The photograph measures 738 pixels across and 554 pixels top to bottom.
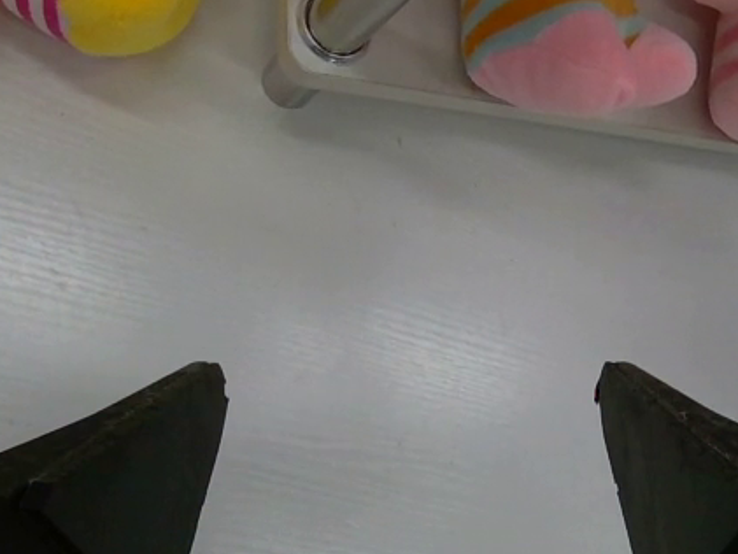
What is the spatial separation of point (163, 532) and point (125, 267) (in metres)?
0.20

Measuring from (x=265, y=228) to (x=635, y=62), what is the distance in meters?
0.18

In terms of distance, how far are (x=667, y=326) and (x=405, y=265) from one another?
7.35 inches

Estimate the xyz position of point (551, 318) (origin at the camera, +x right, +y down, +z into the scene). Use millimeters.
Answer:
(104, 24, 383)

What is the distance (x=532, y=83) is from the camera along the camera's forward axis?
0.25 m

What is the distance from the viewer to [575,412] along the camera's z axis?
1.260 ft

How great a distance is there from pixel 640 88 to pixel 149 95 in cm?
20.9

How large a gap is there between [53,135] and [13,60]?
0.03 m

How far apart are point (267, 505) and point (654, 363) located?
25.0 cm

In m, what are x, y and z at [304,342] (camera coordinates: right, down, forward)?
(-0.030, 0.031, 0.326)

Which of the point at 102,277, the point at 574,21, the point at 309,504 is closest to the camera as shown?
the point at 574,21

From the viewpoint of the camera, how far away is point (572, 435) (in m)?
0.38

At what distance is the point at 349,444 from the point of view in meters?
0.33

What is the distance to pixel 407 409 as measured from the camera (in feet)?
1.13

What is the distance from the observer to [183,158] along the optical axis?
31.3 centimetres

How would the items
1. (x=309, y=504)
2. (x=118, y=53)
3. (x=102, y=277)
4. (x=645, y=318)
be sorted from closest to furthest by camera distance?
(x=118, y=53) < (x=102, y=277) < (x=309, y=504) < (x=645, y=318)

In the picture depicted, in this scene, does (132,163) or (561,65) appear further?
(132,163)

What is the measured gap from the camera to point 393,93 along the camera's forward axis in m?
0.29

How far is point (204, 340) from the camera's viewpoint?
0.31 metres

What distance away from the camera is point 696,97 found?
13.58 inches

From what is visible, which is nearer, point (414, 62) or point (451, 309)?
point (414, 62)

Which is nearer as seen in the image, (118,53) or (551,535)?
(118,53)

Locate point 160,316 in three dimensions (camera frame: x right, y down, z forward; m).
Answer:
(-0.088, 0.017, 0.303)
